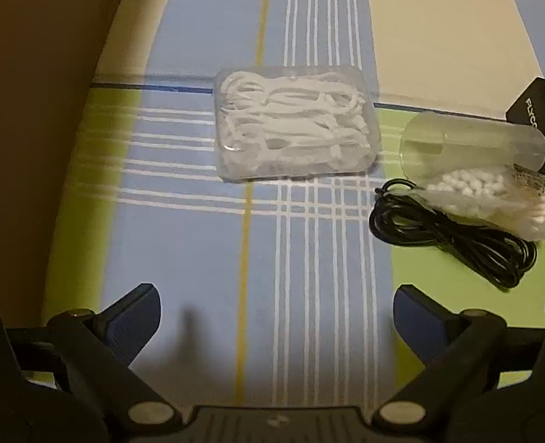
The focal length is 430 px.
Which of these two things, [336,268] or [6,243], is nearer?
[6,243]

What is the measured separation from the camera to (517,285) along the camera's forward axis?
21.3cm

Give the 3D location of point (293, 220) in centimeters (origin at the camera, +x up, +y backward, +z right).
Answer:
(0.0, -21.7, 1.1)

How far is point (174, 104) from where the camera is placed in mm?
235

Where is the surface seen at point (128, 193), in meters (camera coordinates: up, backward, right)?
(0.014, -0.214, -0.075)

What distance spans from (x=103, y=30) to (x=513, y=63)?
29.4 centimetres

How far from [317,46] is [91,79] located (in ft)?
0.47

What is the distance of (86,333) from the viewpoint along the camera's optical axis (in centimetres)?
8.8

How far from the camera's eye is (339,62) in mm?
255

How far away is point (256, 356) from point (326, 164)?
103mm

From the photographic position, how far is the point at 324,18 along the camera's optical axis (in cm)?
26.8

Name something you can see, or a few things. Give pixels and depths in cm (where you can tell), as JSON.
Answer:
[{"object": "coiled black cable", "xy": [454, 237]}, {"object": "tall brown cardboard box", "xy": [17, 98], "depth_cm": 14.8}, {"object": "bench", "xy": [433, 10], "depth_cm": 28.2}, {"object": "clear plastic tube", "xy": [475, 143]}]

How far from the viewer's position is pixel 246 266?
0.21 m

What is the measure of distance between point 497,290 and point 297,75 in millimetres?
163

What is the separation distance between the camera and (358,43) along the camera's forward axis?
10.34 inches

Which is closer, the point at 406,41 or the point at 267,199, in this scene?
the point at 267,199

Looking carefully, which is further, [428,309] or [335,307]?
[335,307]

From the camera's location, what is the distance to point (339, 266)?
21.0 cm
